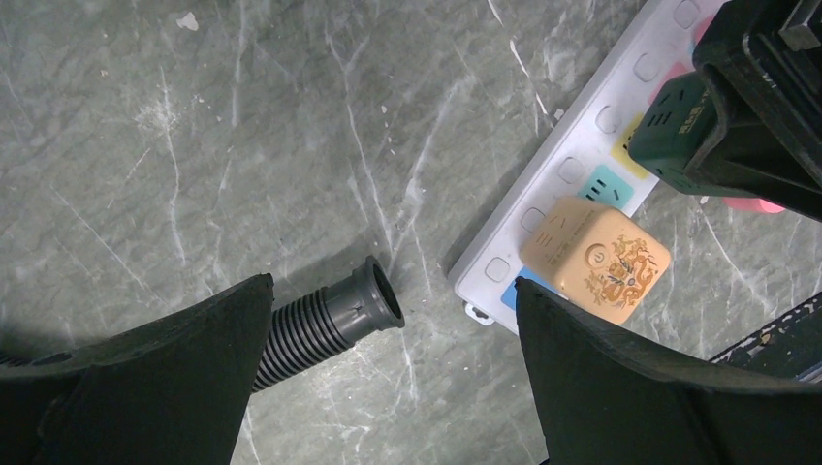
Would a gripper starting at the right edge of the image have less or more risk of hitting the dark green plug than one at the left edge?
More.

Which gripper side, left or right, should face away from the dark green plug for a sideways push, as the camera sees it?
Left.

